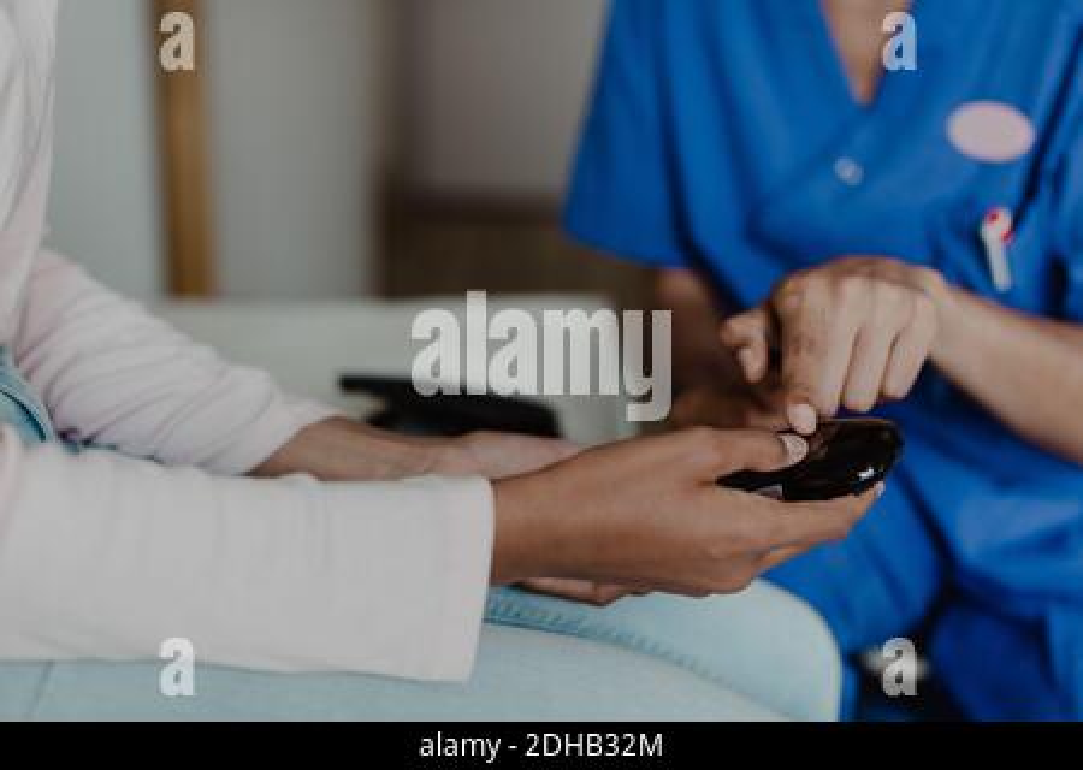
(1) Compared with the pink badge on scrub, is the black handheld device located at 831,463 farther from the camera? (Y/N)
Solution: N.
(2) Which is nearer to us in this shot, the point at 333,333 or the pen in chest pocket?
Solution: pen in chest pocket
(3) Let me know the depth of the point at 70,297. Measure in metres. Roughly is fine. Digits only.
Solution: 1.2
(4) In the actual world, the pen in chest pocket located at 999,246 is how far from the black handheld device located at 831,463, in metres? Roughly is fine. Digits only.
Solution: 0.3
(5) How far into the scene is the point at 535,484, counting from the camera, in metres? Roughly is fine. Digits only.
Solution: 1.0
